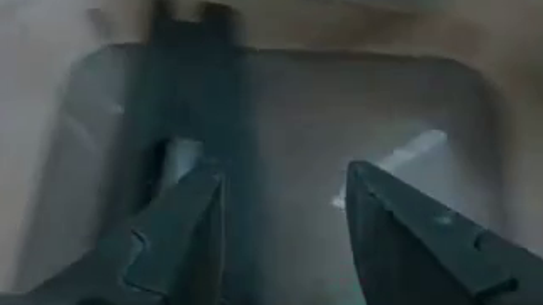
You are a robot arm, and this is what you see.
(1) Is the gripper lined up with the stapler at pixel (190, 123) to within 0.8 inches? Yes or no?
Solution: No
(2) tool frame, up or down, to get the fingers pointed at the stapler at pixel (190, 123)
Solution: Down
